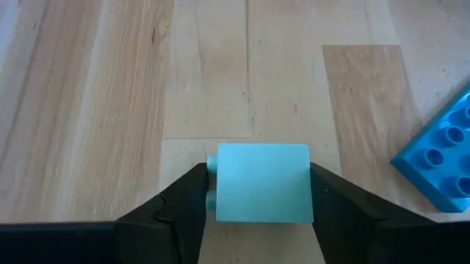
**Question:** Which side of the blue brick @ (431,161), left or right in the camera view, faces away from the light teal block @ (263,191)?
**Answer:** right

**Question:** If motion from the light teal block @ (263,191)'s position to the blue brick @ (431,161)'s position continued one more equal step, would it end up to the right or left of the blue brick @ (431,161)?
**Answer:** right

